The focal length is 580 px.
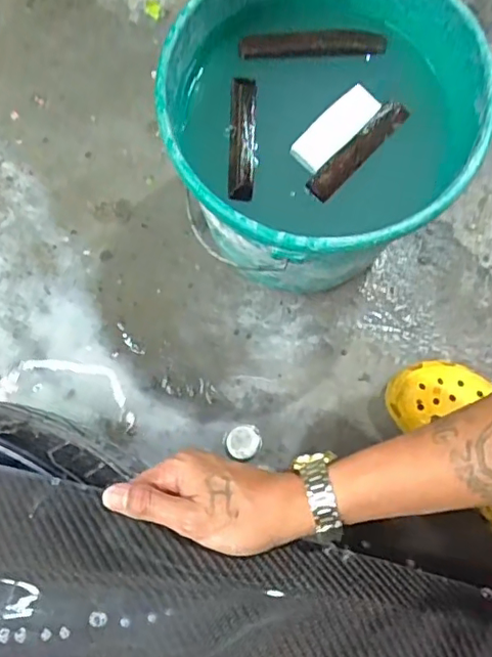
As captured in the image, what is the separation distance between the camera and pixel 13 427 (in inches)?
17.79

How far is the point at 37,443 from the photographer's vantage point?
1.457ft

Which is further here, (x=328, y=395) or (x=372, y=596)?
(x=328, y=395)

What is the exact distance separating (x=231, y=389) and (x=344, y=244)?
285 mm

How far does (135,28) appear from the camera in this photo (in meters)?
0.756

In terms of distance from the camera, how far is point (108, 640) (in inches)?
13.97

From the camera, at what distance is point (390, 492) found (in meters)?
0.362

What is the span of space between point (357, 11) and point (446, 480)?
45.0 centimetres

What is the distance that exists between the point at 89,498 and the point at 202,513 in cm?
8.5

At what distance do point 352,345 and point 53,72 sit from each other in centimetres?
52.8

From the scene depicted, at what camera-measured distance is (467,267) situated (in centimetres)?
70.3

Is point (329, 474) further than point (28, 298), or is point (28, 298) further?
point (28, 298)

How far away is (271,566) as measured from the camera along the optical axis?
0.387 metres

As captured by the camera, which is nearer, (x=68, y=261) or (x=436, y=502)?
(x=436, y=502)

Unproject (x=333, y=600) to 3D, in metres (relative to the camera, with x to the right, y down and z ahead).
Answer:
(0.057, 0.177, 0.380)

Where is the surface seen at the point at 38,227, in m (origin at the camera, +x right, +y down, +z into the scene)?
(-0.259, -0.126, 0.712)

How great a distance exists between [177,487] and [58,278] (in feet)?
1.288

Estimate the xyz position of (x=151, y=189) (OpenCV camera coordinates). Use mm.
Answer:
(-118, -173, 714)

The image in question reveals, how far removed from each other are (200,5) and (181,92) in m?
0.073

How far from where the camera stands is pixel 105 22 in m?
0.761

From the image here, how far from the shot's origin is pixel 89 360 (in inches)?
26.99
